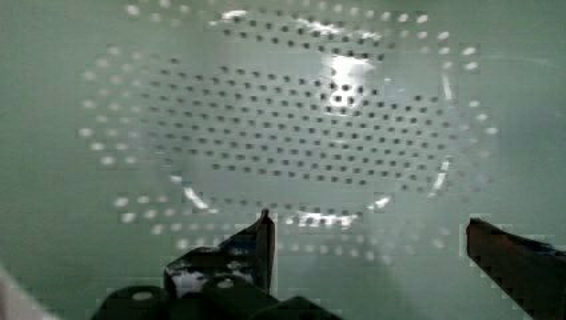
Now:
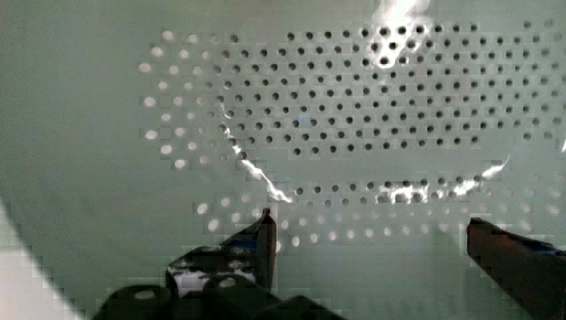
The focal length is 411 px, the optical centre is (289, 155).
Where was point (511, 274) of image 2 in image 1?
on the gripper
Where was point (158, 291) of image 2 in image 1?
on the gripper
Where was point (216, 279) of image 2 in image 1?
on the gripper
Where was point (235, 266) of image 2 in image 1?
on the gripper
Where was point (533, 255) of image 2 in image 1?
on the gripper
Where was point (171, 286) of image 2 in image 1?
on the gripper
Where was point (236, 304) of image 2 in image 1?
on the gripper
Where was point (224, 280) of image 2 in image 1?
on the gripper
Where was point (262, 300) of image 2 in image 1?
on the gripper
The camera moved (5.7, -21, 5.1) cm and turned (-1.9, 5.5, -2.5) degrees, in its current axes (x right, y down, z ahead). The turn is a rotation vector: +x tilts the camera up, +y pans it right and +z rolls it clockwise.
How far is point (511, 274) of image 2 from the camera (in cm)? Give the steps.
Match in image 1: it moves with the camera, so can't triangulate
Depth ≈ 14.0 cm
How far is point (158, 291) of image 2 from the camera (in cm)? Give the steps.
Match in image 1: it moves with the camera, so can't triangulate
Depth ≈ 9.7 cm
